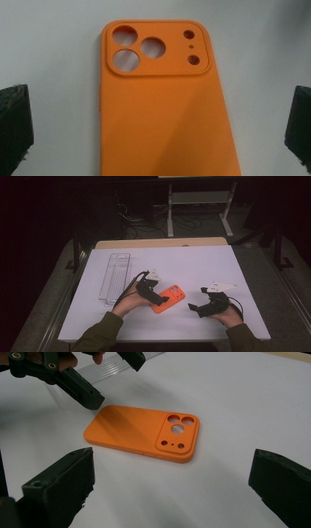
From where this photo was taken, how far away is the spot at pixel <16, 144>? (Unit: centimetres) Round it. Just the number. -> 8
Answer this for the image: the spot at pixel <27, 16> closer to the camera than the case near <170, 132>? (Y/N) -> N
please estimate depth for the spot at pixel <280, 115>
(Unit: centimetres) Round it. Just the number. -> 18
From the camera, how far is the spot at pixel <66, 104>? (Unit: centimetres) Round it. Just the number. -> 16
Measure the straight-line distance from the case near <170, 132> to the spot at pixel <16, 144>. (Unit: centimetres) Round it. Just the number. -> 9
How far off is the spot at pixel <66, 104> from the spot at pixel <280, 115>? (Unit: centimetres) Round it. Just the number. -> 14
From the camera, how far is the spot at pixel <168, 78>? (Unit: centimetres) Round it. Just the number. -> 16
